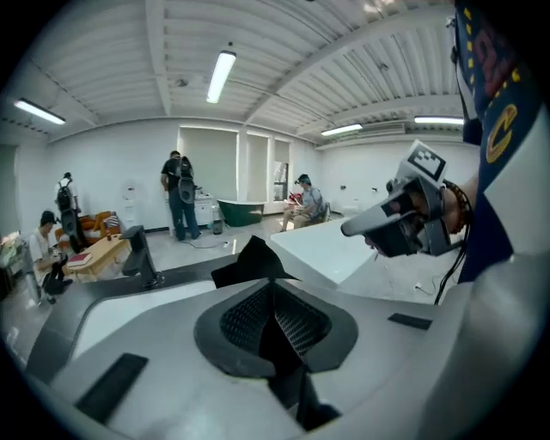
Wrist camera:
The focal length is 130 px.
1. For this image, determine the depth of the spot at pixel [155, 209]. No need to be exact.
About 2.4 metres.
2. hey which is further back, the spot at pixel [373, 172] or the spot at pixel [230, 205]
The spot at pixel [373, 172] is the more distant one.
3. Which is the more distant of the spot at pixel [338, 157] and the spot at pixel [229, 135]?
Looks like the spot at pixel [338, 157].
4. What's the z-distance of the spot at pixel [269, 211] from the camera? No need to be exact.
That's 4.3 metres.
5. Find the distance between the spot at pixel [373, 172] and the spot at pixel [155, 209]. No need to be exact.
Approximately 6.1 metres.
